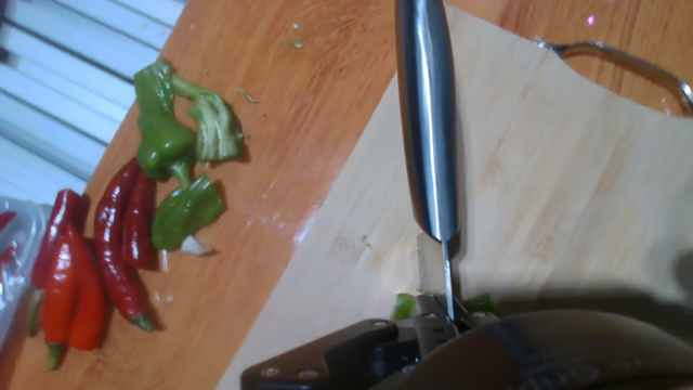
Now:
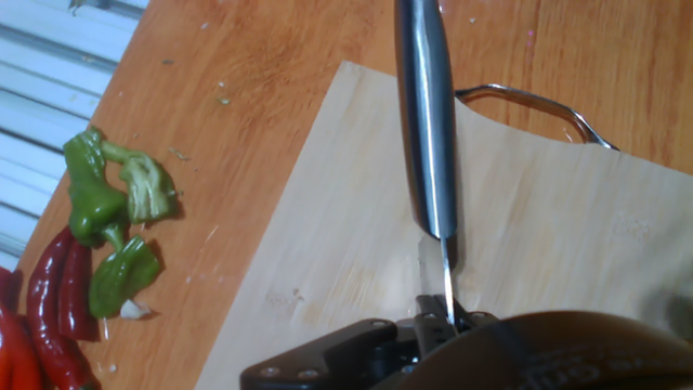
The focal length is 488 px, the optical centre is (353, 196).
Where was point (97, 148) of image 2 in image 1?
[167, 82]
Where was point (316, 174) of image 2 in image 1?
[387, 133]
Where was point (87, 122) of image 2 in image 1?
[157, 54]
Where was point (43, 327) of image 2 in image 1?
[108, 253]
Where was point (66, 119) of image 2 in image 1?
[137, 48]
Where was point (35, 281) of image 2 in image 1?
[102, 207]
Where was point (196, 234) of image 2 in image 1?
[259, 179]
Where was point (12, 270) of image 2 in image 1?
[80, 193]
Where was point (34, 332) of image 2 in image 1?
[99, 255]
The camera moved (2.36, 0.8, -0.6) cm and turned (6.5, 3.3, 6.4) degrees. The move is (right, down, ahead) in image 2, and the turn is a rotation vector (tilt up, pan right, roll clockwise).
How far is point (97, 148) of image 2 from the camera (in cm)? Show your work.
In image 1: (167, 82)
Lens distortion: small
Without the rotation = (167, 82) rotated by (-6.5, -3.3, -6.4) degrees = (129, 160)
Disparity in x = 129 − 97 = 32 px
Pixels from centre = 129 − 353 = -224 px
Depth = (focal length × move right − pixels from centre × move ahead) ÷ disparity = (488 × 2.36 − (-224) × (-0.6)) ÷ 32 = (1151.68 − 134.4) ÷ 32 = 1017.28 ÷ 32 = 31.8 cm
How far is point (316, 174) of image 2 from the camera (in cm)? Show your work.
In image 1: (387, 133)
Lens distortion: small
Without the rotation = (387, 133) rotated by (-6.5, -3.3, -6.4) degrees = (355, 187)
Disparity in x = 355 − 316 = 39 px
Pixels from centre = 355 − 353 = 2 px
Depth = (focal length × move right − pixels from centre × move ahead) ÷ disparity = (488 × 2.36 − 2 × (-0.6)) ÷ 39 = (1151.68 − (-1.2)) ÷ 39 = 1152.88 ÷ 39 = 29.6 cm
